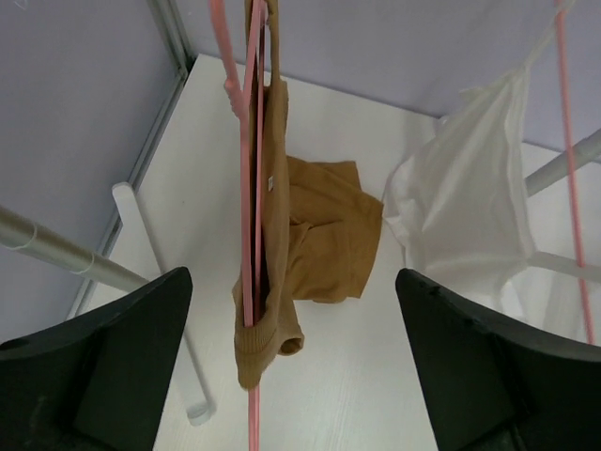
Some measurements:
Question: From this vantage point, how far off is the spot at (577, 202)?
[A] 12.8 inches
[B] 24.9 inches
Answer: B

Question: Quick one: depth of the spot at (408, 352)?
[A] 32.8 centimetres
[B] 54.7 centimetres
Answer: B

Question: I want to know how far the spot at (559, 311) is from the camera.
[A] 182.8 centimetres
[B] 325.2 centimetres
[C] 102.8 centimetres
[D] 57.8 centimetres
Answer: D

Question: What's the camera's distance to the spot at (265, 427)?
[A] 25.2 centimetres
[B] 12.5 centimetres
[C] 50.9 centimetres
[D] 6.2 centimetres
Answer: C

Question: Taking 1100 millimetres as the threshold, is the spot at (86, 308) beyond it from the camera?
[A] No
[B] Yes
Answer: A

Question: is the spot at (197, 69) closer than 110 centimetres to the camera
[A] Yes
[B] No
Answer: A

